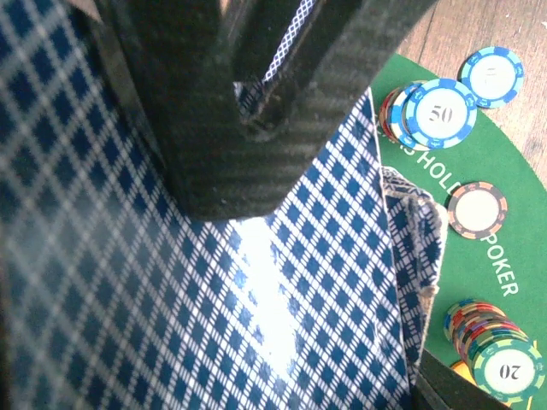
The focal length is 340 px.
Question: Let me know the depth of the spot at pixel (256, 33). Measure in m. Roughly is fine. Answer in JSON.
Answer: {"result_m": 0.07}

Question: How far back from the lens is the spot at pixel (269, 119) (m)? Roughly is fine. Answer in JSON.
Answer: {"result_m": 0.05}

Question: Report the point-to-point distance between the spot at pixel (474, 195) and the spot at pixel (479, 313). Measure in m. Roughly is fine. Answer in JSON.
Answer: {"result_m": 0.08}

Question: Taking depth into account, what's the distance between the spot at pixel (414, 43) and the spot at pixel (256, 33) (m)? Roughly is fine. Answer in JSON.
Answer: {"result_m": 0.20}

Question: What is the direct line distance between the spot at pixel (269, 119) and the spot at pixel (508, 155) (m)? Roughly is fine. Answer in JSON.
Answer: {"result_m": 0.24}

